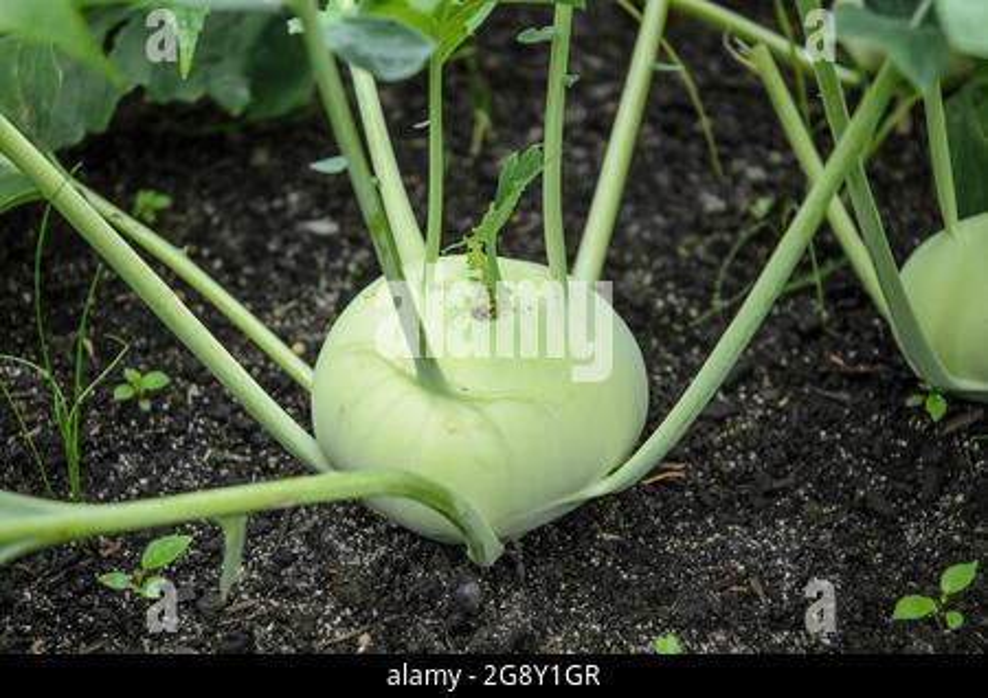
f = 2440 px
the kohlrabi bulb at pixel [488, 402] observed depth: 27.0 inches.
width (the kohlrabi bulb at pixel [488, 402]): 3.7 inches.
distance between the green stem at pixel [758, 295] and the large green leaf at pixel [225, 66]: 11.1 inches.
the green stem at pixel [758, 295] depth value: 26.4 inches.
